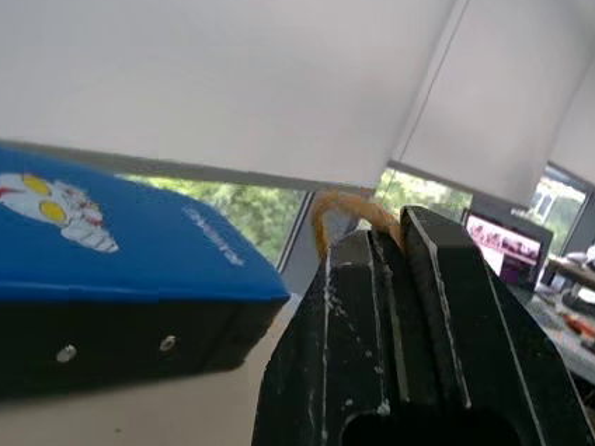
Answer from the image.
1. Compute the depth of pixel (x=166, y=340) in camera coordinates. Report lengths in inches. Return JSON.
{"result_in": 17.5}
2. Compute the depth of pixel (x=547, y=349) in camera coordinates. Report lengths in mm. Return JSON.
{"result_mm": 62}
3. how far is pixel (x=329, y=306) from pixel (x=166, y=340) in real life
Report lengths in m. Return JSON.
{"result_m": 0.402}
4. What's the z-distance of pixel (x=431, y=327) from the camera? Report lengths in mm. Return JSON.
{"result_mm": 64}
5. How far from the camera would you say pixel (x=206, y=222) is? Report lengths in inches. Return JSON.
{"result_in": 22.8}
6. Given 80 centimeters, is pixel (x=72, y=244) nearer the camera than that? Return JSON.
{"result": true}
